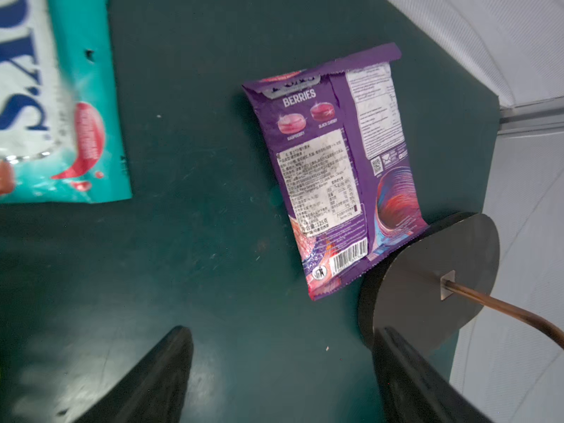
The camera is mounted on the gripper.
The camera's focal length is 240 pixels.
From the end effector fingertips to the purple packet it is 0.12 m.
